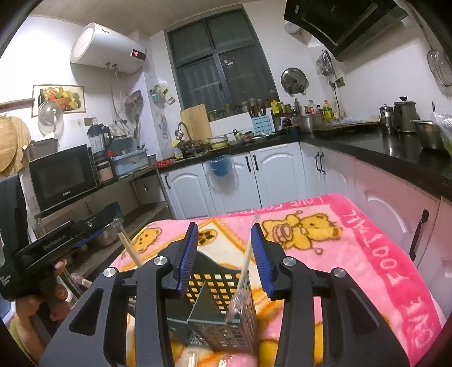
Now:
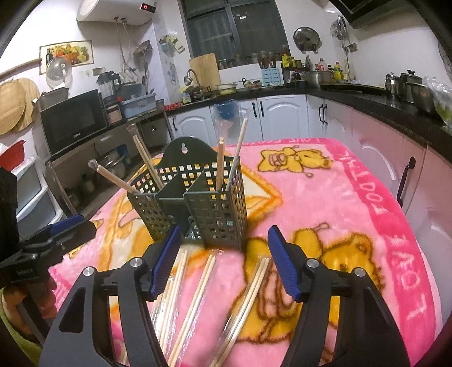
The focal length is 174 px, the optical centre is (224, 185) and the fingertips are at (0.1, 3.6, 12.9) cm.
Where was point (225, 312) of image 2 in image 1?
out of view
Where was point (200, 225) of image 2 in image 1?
[208, 339]
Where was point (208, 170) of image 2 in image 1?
[211, 280]
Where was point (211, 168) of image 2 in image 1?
[213, 279]
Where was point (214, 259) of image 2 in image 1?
[225, 363]
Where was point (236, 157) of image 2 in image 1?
[246, 271]
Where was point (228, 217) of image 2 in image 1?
[240, 337]
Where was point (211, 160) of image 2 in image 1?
[214, 271]
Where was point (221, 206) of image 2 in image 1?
[231, 331]
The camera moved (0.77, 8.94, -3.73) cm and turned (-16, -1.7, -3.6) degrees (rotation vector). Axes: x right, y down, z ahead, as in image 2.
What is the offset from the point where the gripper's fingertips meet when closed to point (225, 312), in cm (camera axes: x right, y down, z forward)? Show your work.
Match in image 1: out of view, so can't triangulate
Depth ~ 16.9 cm
Right of the camera ~ 0.2 cm
Down from the camera ~ 15.3 cm
Offset = (right, down, depth) - fingertips = (0.2, 15.3, 16.9) - (0.1, 3.6, 12.9) = (0.1, 11.7, 4.0) cm
Between the fingers? no
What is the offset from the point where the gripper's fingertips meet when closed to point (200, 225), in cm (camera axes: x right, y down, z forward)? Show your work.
Match in image 1: (208, 339)
Lens distortion: too large to triangulate
Depth ~ 24.5 cm
Right of the camera ~ -3.4 cm
Down from the camera ~ 5.8 cm
Offset = (right, down, depth) - fingertips = (-3.4, 5.8, 24.5) - (0.1, 3.6, 12.9) = (-3.5, 2.2, 11.6) cm
Between the fingers? no
